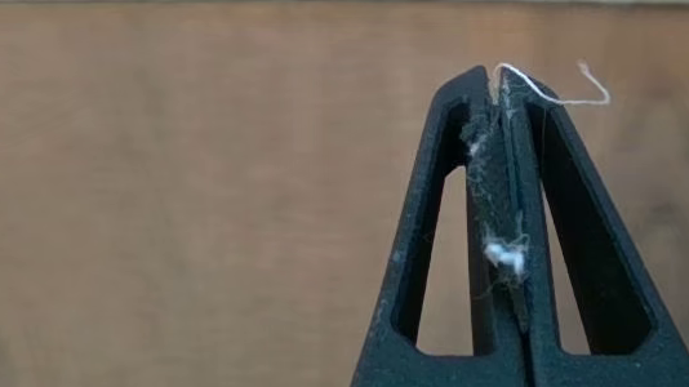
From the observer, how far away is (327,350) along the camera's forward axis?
21.53 inches

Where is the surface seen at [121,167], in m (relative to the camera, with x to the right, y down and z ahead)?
(-0.128, -0.017, 0.503)

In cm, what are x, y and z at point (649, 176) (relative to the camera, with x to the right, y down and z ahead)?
(17.4, -1.0, 46.3)

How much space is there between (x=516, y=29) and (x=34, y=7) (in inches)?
10.23

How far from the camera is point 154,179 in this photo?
0.503 meters

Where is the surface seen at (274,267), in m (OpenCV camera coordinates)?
(-0.041, 0.044, 0.522)

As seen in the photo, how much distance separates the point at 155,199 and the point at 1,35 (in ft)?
0.406

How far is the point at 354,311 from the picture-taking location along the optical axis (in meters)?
0.531

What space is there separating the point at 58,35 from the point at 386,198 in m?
0.202

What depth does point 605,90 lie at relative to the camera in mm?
442

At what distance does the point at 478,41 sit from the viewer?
17.24 inches

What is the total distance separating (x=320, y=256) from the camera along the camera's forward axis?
20.22 inches

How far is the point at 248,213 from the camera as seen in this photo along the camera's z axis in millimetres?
506

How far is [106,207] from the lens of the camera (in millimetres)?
517

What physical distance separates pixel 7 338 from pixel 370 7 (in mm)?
332

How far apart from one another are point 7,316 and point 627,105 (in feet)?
1.345

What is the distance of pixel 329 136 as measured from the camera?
0.475m
